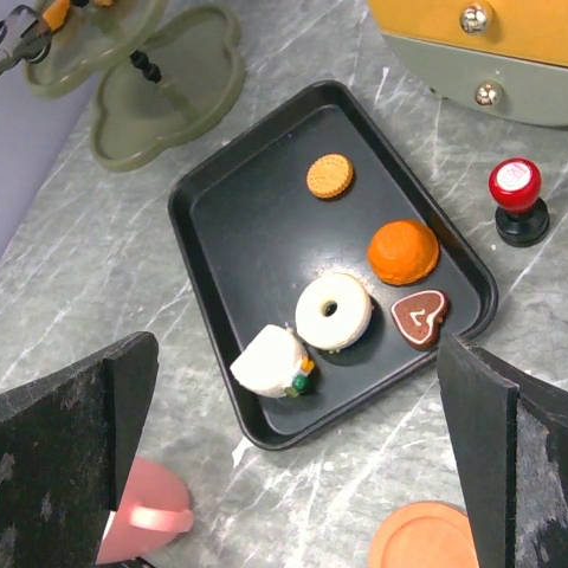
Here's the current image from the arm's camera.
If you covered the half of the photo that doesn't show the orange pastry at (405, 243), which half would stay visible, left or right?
right

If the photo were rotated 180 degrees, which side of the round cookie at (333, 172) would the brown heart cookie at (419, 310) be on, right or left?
left

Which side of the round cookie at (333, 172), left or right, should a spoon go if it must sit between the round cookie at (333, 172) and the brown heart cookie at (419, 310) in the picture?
right

